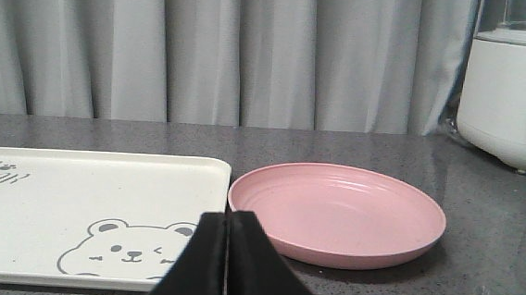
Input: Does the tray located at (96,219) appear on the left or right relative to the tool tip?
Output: left
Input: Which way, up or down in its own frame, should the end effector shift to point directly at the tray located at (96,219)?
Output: down
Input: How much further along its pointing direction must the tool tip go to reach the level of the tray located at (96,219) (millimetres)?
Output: 282
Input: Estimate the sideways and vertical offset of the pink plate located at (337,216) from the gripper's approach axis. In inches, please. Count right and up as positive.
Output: (+4.4, -6.8)
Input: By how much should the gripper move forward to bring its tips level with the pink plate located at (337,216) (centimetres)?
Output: 29.4
